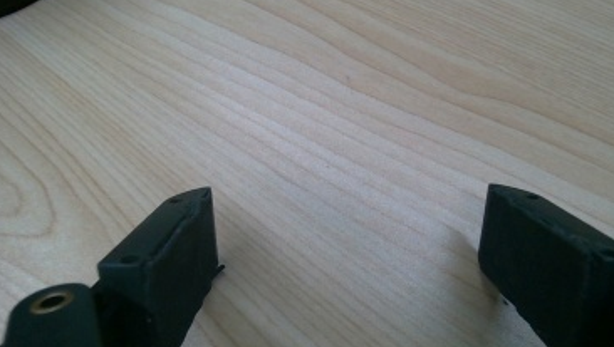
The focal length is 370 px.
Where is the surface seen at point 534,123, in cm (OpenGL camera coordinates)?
(8.1, 1.8, -12.8)

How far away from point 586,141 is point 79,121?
0.178 meters

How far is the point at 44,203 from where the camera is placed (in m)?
0.116

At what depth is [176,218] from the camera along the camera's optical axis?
0.074 m

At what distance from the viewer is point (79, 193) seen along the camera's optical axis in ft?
0.384

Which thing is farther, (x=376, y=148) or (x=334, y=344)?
(x=376, y=148)

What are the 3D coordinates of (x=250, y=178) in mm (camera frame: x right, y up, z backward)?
(-18, -2, -118)

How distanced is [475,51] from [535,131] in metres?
0.042

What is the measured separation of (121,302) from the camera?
0.061 m

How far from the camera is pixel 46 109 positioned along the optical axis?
0.442 feet

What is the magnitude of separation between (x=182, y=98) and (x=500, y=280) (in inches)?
4.65

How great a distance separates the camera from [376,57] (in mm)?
145

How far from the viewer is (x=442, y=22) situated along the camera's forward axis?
0.509ft

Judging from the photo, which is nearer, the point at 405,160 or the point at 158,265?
the point at 158,265

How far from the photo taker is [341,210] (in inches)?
4.41

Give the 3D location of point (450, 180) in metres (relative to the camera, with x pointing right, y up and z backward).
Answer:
(0.047, -0.002, -0.117)

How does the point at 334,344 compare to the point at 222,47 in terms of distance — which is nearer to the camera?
the point at 334,344

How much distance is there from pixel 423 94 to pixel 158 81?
0.100 metres

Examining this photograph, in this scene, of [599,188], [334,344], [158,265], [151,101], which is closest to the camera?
[158,265]

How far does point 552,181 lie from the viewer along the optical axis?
0.379ft

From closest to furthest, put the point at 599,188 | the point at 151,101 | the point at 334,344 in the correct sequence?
the point at 334,344 → the point at 599,188 → the point at 151,101

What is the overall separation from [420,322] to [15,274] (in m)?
0.114
